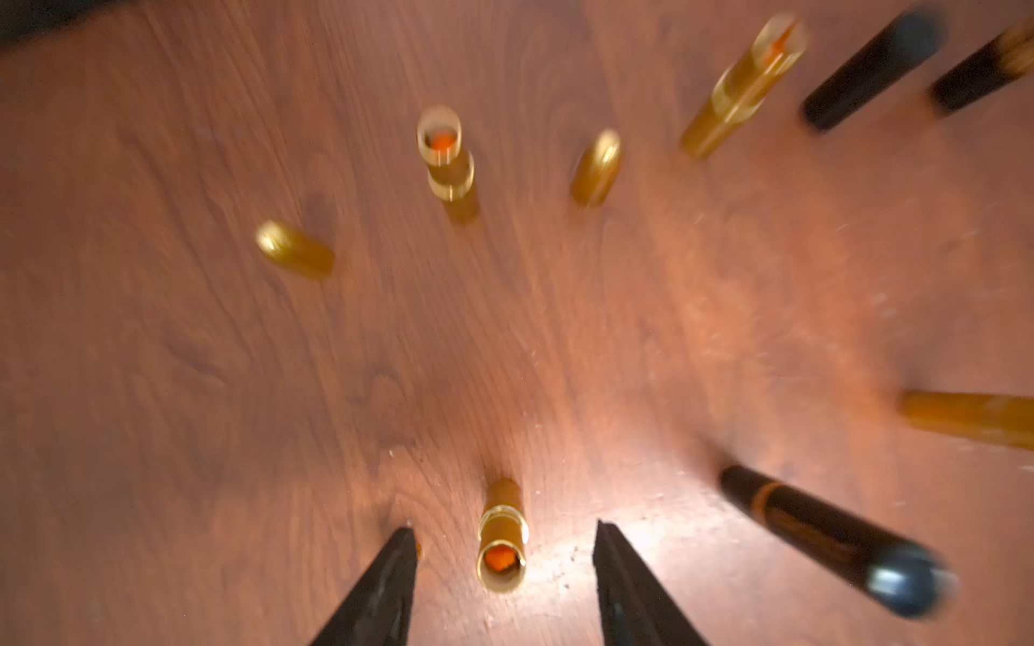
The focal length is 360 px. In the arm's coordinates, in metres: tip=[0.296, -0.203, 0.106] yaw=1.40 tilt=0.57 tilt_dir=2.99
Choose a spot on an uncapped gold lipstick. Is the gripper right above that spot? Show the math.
Uncapped gold lipstick: pixel (501, 536)
Spot straight below the gripper: (511, 458)
Gap right in the picture ≈ -0.003 m
Gap up in the picture ≈ -0.013 m
Picture right, in the arm's axes = (cos(yaw), sin(yaw)) = (cos(1.40), sin(1.40)) = (0.170, 0.985)
Picture up, in the arm's axes = (-sin(yaw), cos(yaw)) = (-0.985, 0.170)
Move = gap right * picture right + gap up * picture up = -0.003 * (0.170, 0.985) + (-0.013) * (-0.985, 0.170) = (0.012, -0.005) m
Goal = tip + move = (0.296, -0.203) + (0.012, -0.005) = (0.308, -0.208) m
Length of the move = sqrt(0.012^2 + (-0.005)^2) = 0.013 m
Lined up (within 0.02 m)? 0.013 < 0.02, so yes
